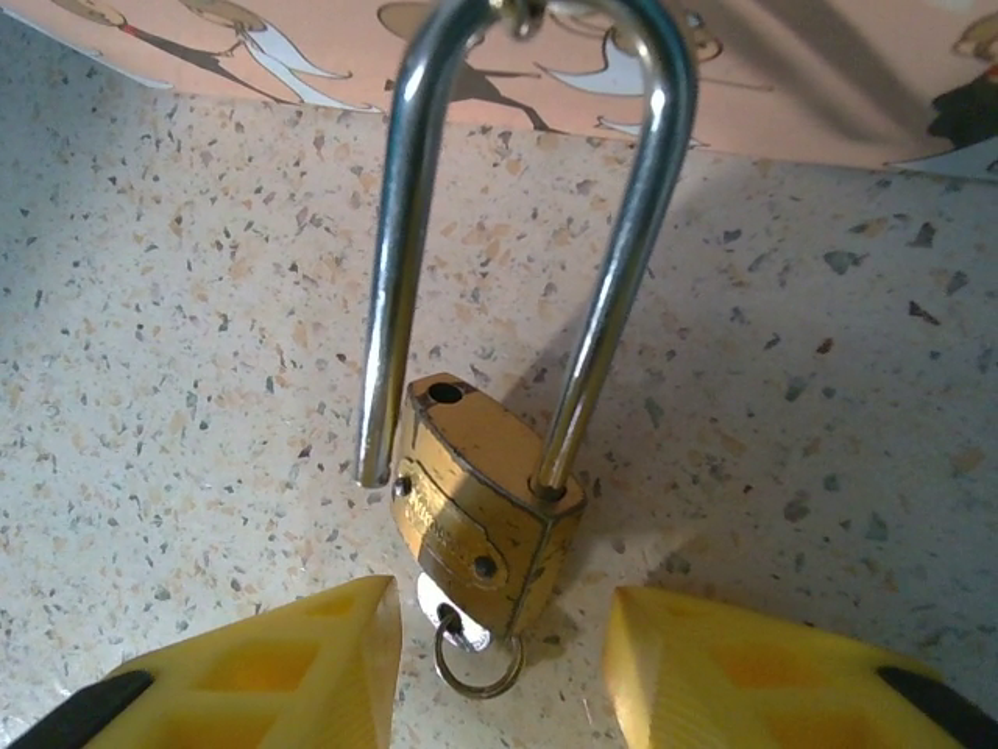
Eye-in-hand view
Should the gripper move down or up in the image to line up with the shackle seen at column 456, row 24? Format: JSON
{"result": "up"}
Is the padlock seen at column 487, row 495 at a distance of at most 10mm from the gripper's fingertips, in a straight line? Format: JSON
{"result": false}
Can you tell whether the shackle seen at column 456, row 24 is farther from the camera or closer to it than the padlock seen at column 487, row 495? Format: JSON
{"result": "closer"}
